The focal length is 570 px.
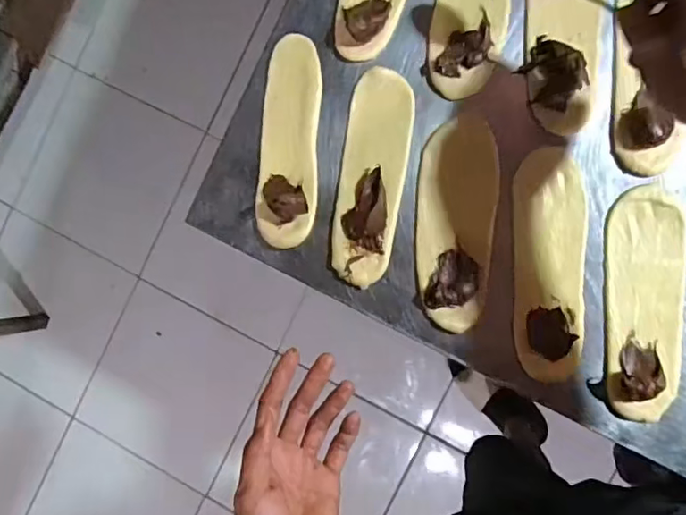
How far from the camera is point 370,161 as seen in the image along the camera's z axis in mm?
549

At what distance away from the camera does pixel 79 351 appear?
1.529m

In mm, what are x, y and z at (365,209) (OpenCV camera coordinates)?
(21, -45, 537)

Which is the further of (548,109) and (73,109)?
(73,109)

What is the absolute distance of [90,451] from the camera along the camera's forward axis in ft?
4.992

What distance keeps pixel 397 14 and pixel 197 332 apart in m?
1.184

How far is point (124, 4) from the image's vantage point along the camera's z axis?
1.457 meters

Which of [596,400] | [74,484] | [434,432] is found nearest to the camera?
[596,400]

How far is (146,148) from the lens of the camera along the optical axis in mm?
1592

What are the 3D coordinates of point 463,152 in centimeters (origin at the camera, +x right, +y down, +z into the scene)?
(11.2, -9.8, 53.6)

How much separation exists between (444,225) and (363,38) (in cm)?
19.0

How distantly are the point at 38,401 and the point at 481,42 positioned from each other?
1.482 metres

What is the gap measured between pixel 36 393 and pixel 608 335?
1.484 metres

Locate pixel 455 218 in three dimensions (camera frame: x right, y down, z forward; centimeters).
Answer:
(10.5, -3.6, 53.5)

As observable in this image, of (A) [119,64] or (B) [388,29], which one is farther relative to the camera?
(A) [119,64]

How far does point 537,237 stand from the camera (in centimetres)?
52.6

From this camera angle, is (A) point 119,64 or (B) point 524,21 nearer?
(B) point 524,21

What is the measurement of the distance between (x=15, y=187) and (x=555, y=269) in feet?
4.944

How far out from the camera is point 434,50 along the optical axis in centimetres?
53.8

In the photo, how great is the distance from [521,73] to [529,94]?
0.068ft

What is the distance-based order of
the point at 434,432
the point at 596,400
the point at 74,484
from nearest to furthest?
the point at 596,400 < the point at 434,432 < the point at 74,484

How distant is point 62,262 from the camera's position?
1.525 metres

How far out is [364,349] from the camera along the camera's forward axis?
4.586ft
